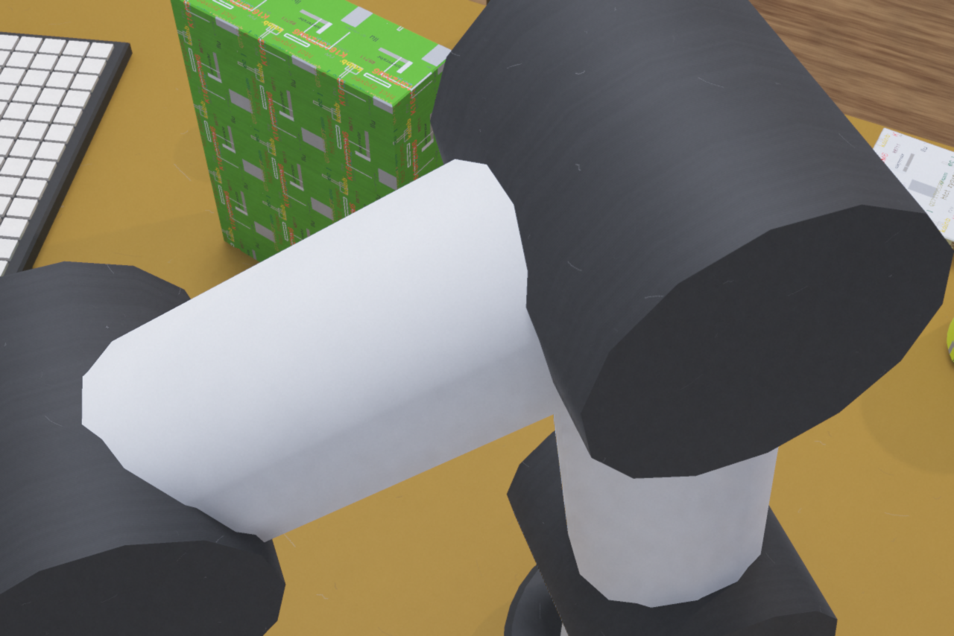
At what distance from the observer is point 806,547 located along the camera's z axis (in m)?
0.689

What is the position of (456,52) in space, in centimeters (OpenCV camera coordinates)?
(-0.6, -7.7, 35.2)

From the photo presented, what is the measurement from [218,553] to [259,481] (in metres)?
0.028

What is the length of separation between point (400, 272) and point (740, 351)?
95mm

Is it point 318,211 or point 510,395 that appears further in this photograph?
point 318,211

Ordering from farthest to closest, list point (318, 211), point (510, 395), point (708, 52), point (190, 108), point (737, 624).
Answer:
point (190, 108), point (318, 211), point (737, 624), point (510, 395), point (708, 52)

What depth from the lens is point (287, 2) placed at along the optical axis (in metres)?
0.671

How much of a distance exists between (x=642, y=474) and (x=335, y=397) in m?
0.090

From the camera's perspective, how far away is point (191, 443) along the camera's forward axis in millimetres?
358

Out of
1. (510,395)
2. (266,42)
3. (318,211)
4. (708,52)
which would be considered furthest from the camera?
(318,211)

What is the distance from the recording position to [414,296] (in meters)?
0.334

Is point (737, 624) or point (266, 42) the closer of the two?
point (737, 624)

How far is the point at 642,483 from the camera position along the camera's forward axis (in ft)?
1.324

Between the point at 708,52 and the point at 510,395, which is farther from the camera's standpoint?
the point at 510,395

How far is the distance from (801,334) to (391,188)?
1.259ft

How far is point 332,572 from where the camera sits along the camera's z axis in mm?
676

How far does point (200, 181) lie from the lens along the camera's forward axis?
870 millimetres

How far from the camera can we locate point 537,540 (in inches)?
21.30

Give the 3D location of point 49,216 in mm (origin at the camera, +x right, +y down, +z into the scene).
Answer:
(-295, -70, 833)

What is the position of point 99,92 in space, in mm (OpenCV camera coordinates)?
(-284, -170, 908)

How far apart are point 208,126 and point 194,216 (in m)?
0.119

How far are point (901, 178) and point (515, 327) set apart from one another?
598 mm

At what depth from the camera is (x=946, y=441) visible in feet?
2.414
